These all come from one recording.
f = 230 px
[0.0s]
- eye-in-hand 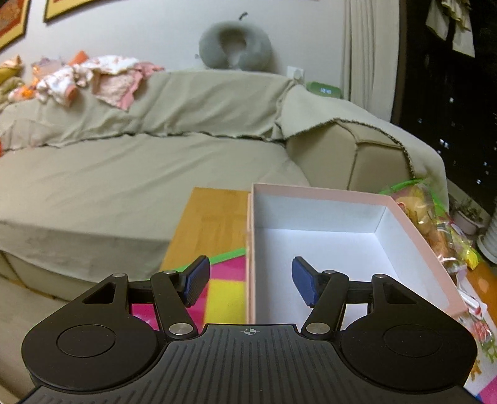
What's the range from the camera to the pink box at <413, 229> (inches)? 8.7 inches.
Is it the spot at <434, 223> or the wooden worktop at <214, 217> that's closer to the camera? The spot at <434, 223>.
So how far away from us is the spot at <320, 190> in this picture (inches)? 10.8 inches.
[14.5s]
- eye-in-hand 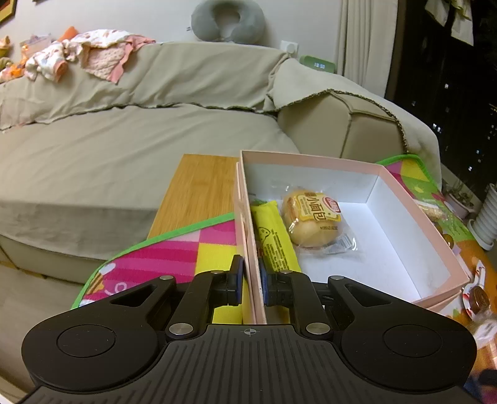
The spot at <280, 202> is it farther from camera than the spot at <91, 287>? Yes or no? Yes.
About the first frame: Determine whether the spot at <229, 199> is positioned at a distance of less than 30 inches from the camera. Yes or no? Yes.
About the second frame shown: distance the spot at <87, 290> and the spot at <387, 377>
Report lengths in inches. 8.7 inches.
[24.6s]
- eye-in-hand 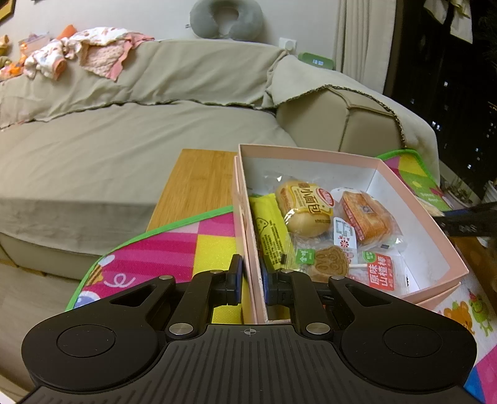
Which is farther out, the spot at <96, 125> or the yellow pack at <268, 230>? The spot at <96, 125>.
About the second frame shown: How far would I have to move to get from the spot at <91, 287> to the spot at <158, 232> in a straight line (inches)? 3.7 inches.
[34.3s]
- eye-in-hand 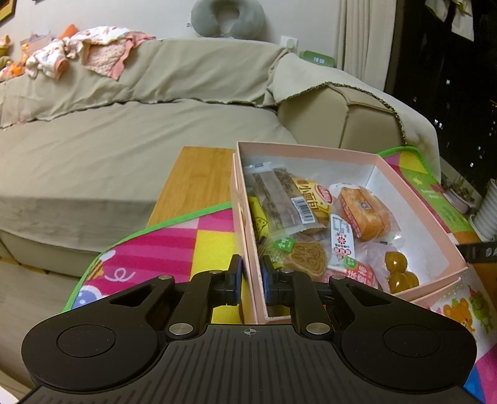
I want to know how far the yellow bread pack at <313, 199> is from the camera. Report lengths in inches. 8.9 inches.
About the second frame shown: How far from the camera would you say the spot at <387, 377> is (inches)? 1.4 inches.
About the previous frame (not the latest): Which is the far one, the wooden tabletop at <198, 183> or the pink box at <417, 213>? The wooden tabletop.
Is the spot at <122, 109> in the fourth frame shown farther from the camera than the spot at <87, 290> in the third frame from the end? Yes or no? Yes.
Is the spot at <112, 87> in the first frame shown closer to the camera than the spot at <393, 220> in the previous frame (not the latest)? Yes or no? No.
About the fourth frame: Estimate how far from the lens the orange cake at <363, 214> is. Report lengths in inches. 8.8 inches.
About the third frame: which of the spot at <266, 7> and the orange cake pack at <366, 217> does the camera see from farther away The spot at <266, 7>.
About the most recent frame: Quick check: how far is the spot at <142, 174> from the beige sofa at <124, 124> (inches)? 11.0 inches.
